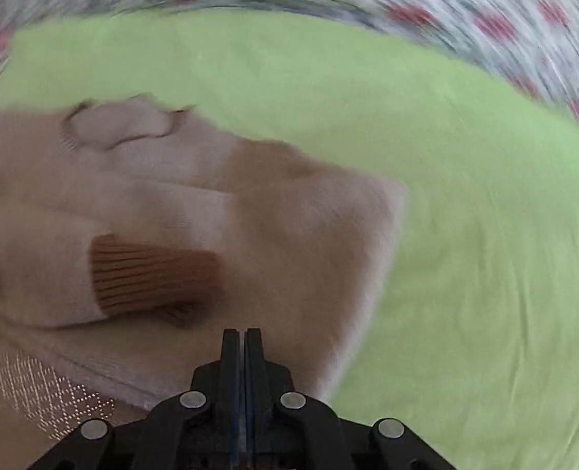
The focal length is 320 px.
depth of pixel (111, 191)
(in inches)
The distance from the camera to pixel (111, 191) is 7.2 in.
Tell which is farther away: pixel (424, 185) or pixel (46, 310).
Between pixel (424, 185) and pixel (46, 310), the object deeper in the scene is pixel (424, 185).
Tell me the distance from the viewpoint to pixel (63, 10). (in inches)
From the viewpoint of this photo, pixel (63, 10) is 13.1 in away.
Guess how far pixel (34, 363) is from the lens. (in inches)
Pixel (34, 363) lies at roughly 4.7 in from the camera.
Judge whether pixel (105, 313) lies more than 2 in away from the camera.
yes
Depth to pixel (61, 407), please. (in inches)
From where the picture was taken, pixel (61, 407) is about 4.4 in away.
If you measured straight from pixel (105, 313) to pixel (46, 310) with a ruler, what would you get (inches)?
Pixel (105, 313) and pixel (46, 310) are 1.6 in apart.
